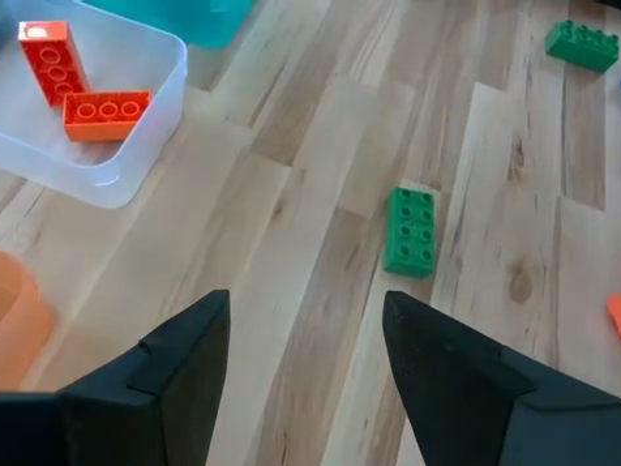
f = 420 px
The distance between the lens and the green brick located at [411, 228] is 306 millimeters.
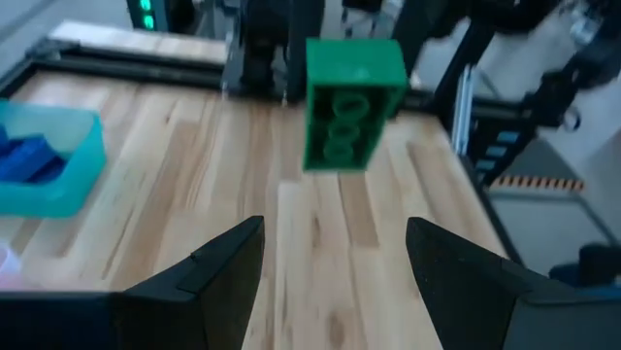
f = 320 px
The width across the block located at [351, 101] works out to 33 millimeters.
